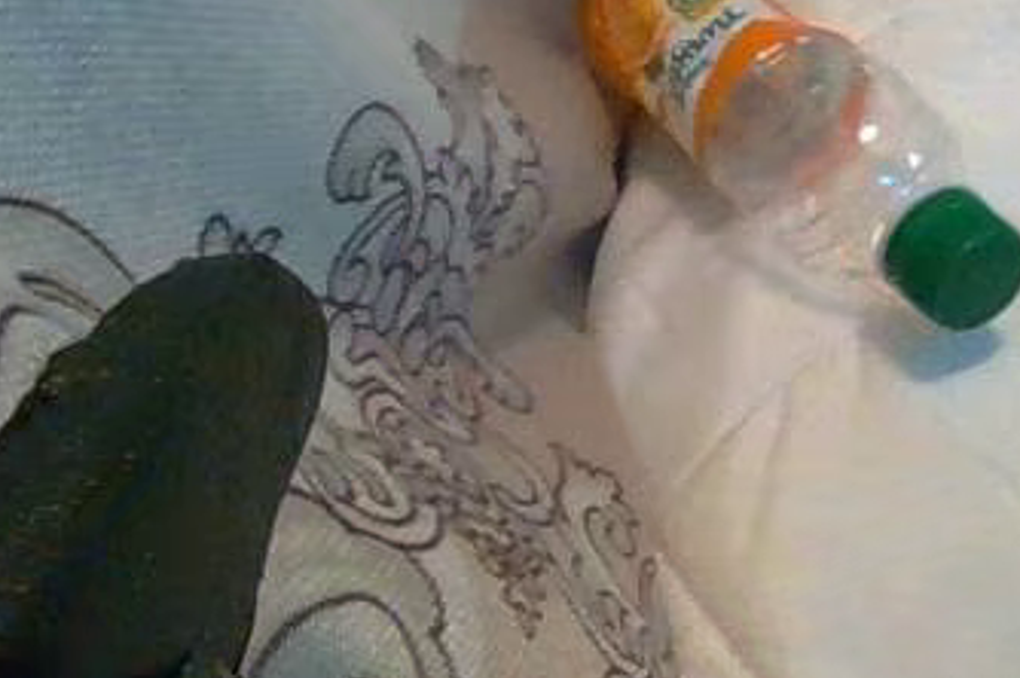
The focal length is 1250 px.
From the lens, the green cap is about 28.6cm away.
The width of the green cap is 3.2cm.
